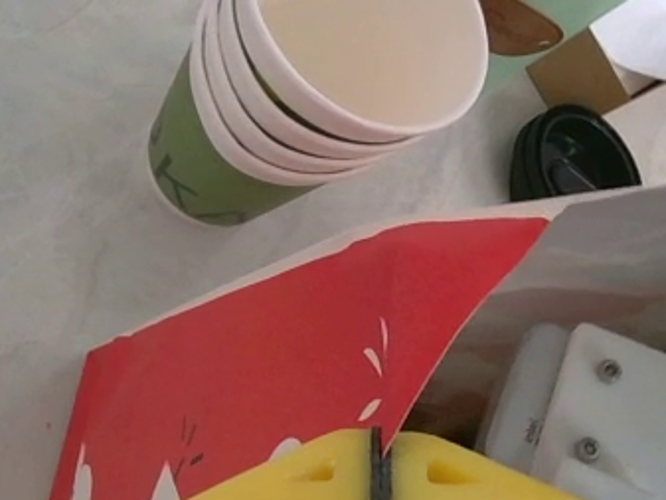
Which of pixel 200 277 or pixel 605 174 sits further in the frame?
pixel 605 174

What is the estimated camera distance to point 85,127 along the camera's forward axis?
13.72 inches

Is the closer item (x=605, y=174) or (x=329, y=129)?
(x=329, y=129)

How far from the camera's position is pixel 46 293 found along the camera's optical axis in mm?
325

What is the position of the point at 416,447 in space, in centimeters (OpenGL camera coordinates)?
(0.9, -2.1, -8.6)

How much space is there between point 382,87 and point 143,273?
0.135 m

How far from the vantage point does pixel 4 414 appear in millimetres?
308

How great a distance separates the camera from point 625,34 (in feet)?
1.575

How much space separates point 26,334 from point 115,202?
67mm

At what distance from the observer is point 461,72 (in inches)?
10.20

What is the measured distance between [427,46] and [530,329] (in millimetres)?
117

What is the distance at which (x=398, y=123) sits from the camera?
277mm

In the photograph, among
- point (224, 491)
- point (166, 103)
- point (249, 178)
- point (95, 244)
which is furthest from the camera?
point (95, 244)

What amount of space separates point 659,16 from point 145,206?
37.6cm

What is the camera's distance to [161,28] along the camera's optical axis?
1.240ft

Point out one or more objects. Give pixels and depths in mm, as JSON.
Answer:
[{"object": "loose black lid", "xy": [572, 153], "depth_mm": 461}]

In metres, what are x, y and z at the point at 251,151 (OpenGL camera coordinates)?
(-0.027, 0.033, -0.258)

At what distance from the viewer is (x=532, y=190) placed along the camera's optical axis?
1.422 ft
